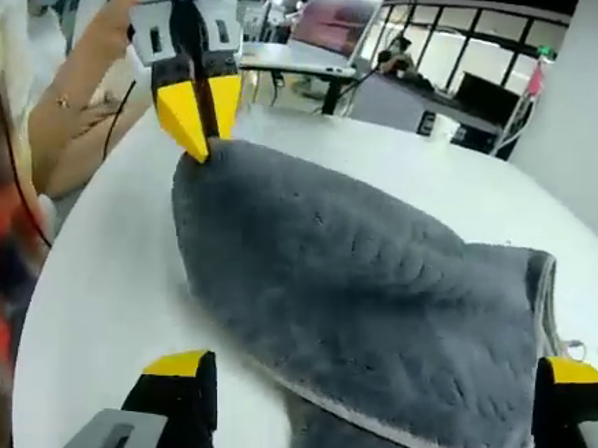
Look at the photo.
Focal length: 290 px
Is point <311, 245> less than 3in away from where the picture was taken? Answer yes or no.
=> No
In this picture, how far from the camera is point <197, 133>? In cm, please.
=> 14.7cm
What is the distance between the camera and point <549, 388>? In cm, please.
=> 5.6cm
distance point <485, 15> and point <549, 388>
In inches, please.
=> 190.7in
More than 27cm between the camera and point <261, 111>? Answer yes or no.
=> Yes
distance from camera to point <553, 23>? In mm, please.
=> 1774mm
